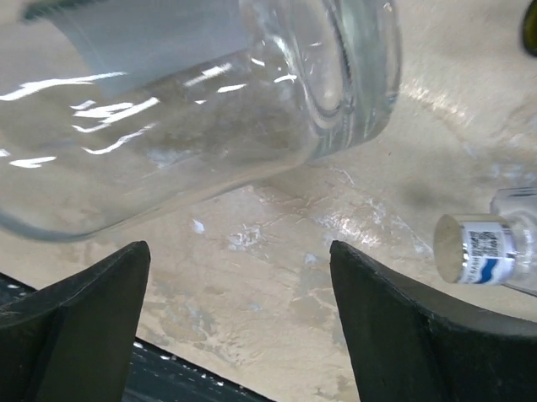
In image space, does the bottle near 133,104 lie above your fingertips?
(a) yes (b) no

a

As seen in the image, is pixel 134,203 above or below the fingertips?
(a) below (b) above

b

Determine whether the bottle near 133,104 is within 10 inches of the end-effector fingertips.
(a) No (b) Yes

b

